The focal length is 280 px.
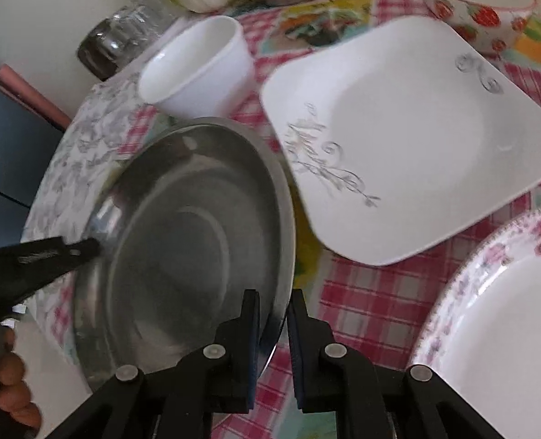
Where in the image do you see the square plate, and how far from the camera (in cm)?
(408, 140), 15.8 cm

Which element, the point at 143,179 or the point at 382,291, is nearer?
the point at 382,291

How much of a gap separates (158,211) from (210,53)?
0.17 m

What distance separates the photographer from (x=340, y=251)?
127 mm

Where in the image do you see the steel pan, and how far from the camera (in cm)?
[188,240], 19.2 cm

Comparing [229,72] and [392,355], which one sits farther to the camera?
[229,72]

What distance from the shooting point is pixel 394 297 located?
0.14 metres

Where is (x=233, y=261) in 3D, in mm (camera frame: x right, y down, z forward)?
(-22, 25, 168)

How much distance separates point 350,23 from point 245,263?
25.4 cm

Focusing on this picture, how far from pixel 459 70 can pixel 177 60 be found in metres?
0.26

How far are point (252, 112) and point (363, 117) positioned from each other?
0.10 metres

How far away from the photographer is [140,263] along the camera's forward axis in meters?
0.21

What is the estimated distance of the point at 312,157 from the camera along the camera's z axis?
171mm

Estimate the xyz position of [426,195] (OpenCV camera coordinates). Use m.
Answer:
(0.087, -0.014, 0.140)

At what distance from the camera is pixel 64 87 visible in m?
0.91

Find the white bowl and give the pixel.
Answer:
[197, 67]

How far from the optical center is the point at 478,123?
0.14m

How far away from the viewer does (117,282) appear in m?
0.21

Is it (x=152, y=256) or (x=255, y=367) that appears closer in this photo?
(x=255, y=367)

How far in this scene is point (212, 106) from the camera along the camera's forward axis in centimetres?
22.2
